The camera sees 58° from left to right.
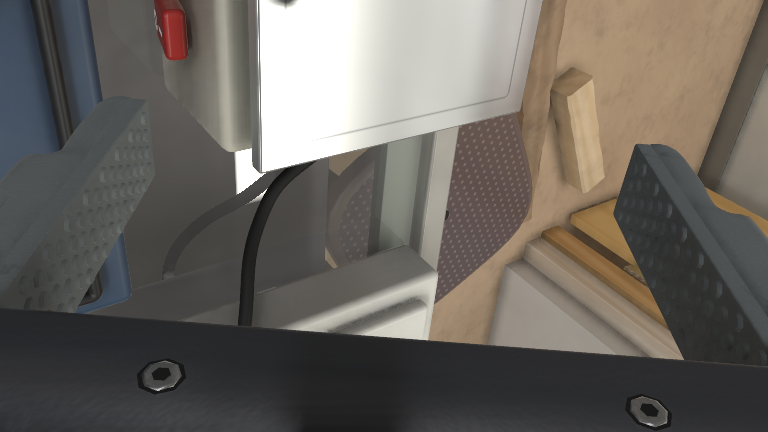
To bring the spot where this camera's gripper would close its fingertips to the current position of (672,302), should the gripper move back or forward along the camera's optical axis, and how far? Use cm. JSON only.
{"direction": "back", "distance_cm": 2.9}

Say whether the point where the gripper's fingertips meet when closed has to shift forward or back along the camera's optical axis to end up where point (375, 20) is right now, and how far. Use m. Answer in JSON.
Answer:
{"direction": "forward", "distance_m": 0.044}

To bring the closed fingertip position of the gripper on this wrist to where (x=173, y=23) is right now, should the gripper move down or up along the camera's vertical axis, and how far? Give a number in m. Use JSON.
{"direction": "up", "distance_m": 0.044}

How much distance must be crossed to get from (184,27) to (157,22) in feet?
0.055

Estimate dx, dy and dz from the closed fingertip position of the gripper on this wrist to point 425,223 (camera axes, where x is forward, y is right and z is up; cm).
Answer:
(22.8, 2.2, -1.8)

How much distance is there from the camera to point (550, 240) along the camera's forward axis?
6.714 feet

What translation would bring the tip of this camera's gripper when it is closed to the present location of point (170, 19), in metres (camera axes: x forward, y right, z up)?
(0.043, -0.065, 0.045)

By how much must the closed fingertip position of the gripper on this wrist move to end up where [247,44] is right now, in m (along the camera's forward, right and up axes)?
(0.040, -0.042, 0.037)

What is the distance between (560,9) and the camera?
154.4cm

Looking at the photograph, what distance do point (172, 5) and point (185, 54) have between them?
0.015 metres

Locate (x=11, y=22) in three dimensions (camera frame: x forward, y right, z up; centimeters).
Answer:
(17.8, -9.6, 5.0)

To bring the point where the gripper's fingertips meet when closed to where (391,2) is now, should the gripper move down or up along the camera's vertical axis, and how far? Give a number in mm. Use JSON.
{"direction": "up", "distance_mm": 50}

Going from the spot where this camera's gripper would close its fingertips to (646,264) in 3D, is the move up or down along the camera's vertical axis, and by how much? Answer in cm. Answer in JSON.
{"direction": "down", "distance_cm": 2.4}

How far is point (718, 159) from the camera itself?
2.380 meters

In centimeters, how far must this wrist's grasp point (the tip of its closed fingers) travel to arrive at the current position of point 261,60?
5.5

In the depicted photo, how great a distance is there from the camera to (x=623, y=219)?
0.161m

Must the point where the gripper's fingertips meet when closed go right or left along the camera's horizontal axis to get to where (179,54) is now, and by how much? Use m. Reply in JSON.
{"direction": "left", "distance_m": 0.064}

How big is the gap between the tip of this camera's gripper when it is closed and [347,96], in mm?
59

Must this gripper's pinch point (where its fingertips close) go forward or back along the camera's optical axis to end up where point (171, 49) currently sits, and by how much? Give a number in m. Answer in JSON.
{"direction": "forward", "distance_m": 0.048}

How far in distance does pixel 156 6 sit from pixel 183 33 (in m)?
0.015
